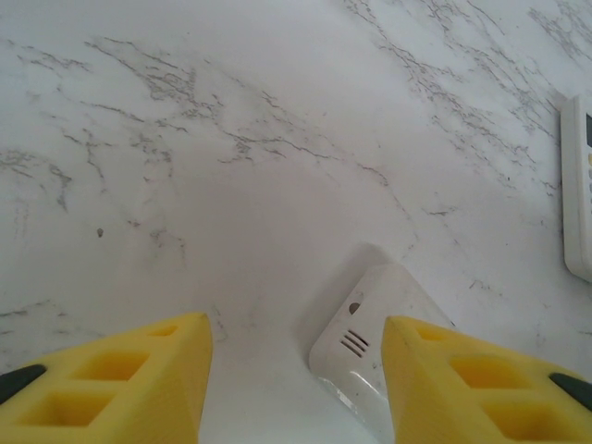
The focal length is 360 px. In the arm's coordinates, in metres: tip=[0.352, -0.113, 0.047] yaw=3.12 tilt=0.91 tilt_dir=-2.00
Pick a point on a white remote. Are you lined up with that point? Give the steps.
White remote: pixel (576, 113)
Spot straight below the gripper: (250, 331)
Offset right in the picture ≈ 0.221 m
Offset up in the picture ≈ 0.144 m
Picture right, in the arm's axes = (cos(yaw), sin(yaw)) = (cos(3.12), sin(3.12)) = (-1.000, 0.022)
Picture up, in the arm's axes = (-sin(yaw), cos(yaw)) = (-0.022, -1.000)
Move = offset right * picture right + offset up * picture up = 0.221 * (-1.000, 0.022) + 0.144 * (-0.022, -1.000) = (-0.224, -0.139) m
New position = tip + move = (0.352, -0.113) + (-0.224, -0.139) = (0.128, -0.252) m
Length of the move = sqrt((-0.224)^2 + (-0.139)^2) = 0.264 m
Lined up (within 0.02 m)? 0.264 >= 0.02, so no
